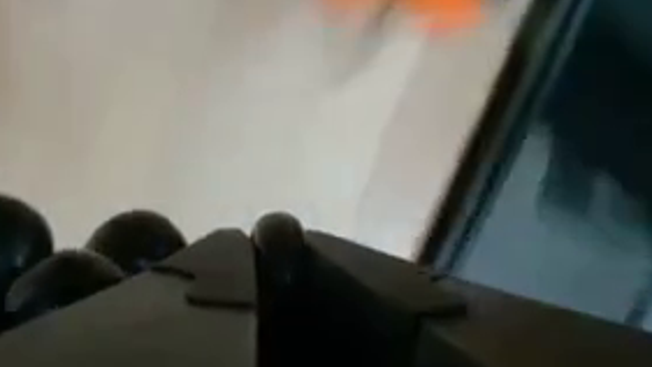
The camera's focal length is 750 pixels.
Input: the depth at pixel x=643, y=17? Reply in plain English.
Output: From the lens, pixel x=643, y=17 is about 334 mm away.
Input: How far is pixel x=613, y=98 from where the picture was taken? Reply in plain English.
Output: The camera sees pixel x=613, y=98 at a depth of 346 mm.
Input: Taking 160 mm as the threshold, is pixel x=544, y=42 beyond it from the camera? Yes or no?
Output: Yes.
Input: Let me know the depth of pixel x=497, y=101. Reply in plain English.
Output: In camera coordinates, pixel x=497, y=101 has a depth of 331 mm.
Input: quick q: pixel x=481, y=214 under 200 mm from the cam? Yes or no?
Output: No.
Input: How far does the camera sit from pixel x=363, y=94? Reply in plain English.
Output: From the lens, pixel x=363, y=94 is about 292 mm away.
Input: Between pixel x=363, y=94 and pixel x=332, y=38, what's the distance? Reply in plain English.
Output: The estimated distance from pixel x=332, y=38 to pixel x=363, y=94 is 28 mm.
